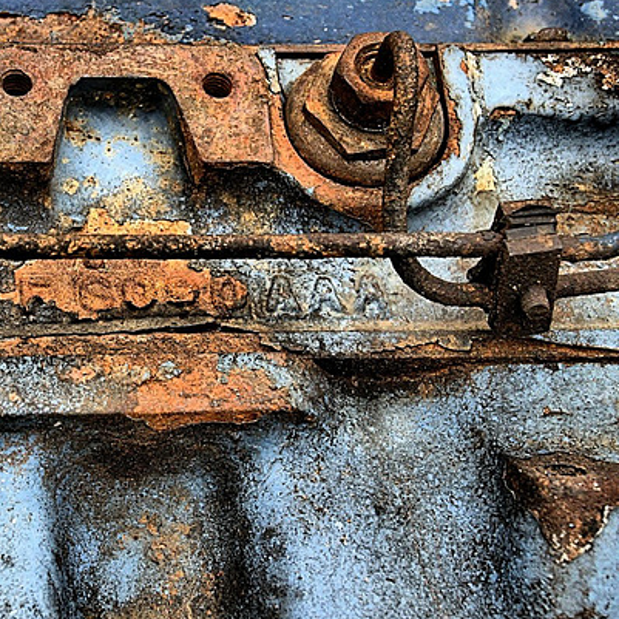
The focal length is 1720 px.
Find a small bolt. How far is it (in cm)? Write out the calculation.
Location: (368, 82)
Edge pixels: (357, 127), (382, 34)
Span in pixels = √((382 - 357)² + (127 - 34)²) = 96 px
Real span ≈ 2.3 cm
Distance = focal length × real span / span in pixels = 1720 × 2.3 / 96 = 41.2 cm
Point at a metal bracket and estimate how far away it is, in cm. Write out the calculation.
Location: (522, 269)
Edge pixels: (517, 334), (528, 204)
Span in pixels = √((528 - 517)² + (334 - 204)²) = 130 px
Real span ≈ 3.0 cm
Distance = focal length × real span / span in pixels = 1720 × 3.0 / 130 = 39.7 cm
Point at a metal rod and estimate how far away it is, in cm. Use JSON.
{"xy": [104, 243], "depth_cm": 37.3}
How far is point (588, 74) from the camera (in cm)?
44.4
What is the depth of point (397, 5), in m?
0.483
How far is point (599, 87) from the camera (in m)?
0.443
